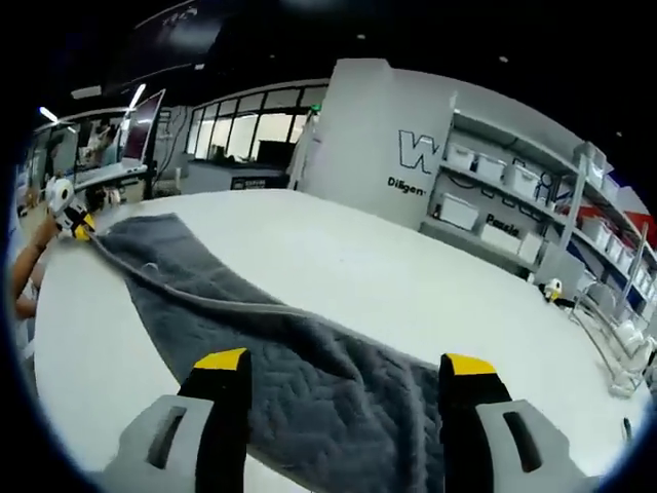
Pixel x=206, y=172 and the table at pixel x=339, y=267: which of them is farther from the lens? pixel x=206, y=172
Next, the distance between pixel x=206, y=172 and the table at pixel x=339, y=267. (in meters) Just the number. 2.60
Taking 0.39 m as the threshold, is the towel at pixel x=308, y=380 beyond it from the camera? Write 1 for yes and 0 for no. 0
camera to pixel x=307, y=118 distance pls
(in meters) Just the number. 2.39
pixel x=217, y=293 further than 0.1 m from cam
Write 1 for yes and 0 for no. 1
